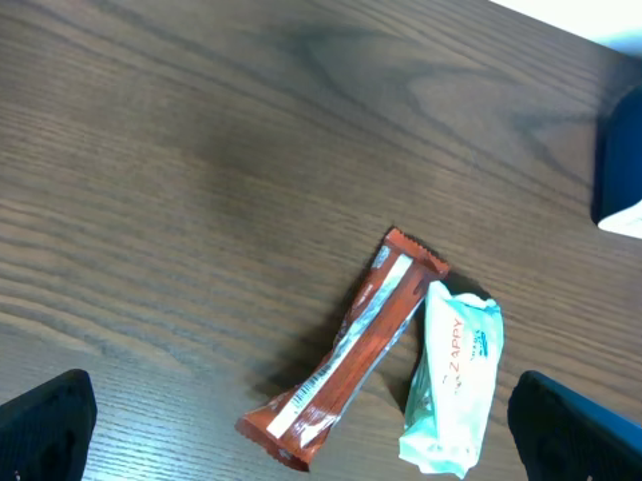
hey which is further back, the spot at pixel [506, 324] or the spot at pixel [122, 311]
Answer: the spot at pixel [506, 324]
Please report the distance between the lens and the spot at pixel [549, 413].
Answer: 82 millimeters
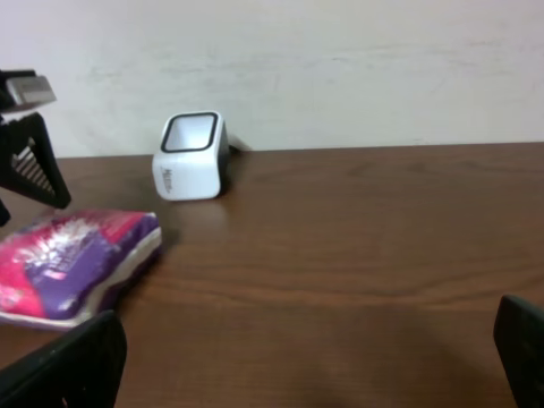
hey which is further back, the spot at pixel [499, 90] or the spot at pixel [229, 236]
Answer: the spot at pixel [499, 90]
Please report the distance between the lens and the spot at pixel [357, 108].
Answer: 563 millimeters
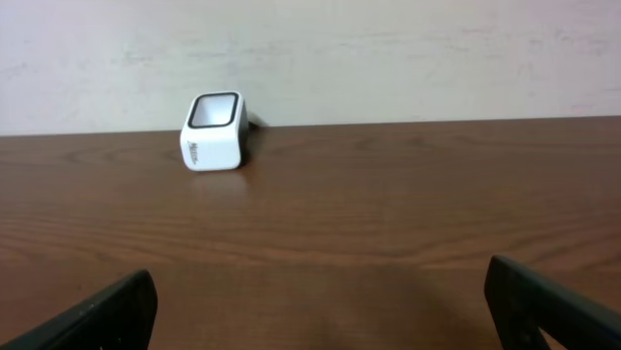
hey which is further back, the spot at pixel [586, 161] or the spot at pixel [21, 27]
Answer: the spot at pixel [21, 27]
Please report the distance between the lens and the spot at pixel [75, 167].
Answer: 556 millimeters
